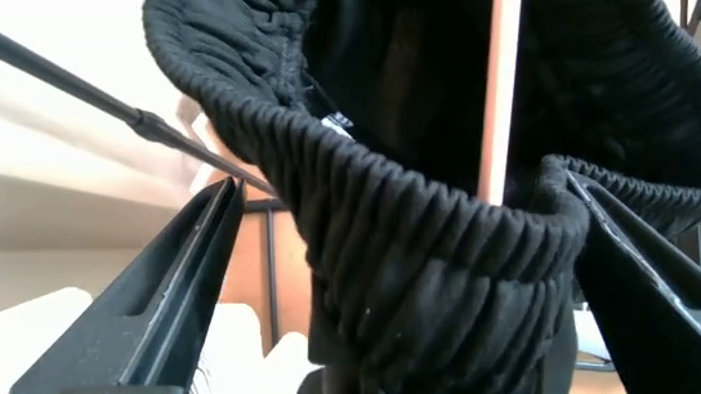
Question: camera to the spot at pixel column 258, row 222 distance pls
A: 77.0 cm
B: 414.4 cm
C: 134.9 cm
D: 236.4 cm
Answer: C: 134.9 cm

Question: How far do you reckon the spot at pixel column 4, row 192 is from the spot at pixel column 264, row 211?
A: 45.3 cm
B: 17.7 cm
C: 72.3 cm
D: 28.3 cm
Answer: C: 72.3 cm

Question: What's the depth to the spot at pixel column 108, row 197?
A: 90.8 cm
B: 25.2 cm
C: 47.9 cm
D: 172.3 cm
Answer: A: 90.8 cm

Question: Report the depth value at the spot at pixel column 74, row 174.
A: 214.7 cm
B: 349.9 cm
C: 131.8 cm
D: 80.9 cm
Answer: D: 80.9 cm

Question: If I'm looking through this camera, how far away is the spot at pixel column 133, row 227?
A: 178.7 cm
B: 100.0 cm
Answer: B: 100.0 cm

Question: What is the distance between the camera and the spot at pixel column 47, row 233?
A: 74.9 cm
B: 51.5 cm
Answer: A: 74.9 cm

Question: Relative to the camera, is the spot at pixel column 264, row 211 nearer than the spot at pixel column 4, row 192?
A: Yes
B: No
Answer: B: No

